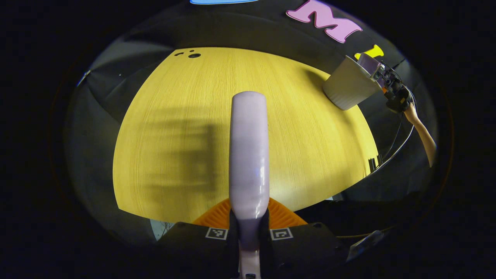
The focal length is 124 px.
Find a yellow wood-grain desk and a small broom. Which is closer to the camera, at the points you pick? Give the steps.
Yellow wood-grain desk: at (182, 116), depth ≈ 25.7 cm
Small broom: at (248, 151), depth ≈ 11.2 cm
Depths: 11.2 < 25.7
Closer to the camera: small broom
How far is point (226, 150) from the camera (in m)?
0.25
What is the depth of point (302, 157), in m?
0.29
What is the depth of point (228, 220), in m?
0.09
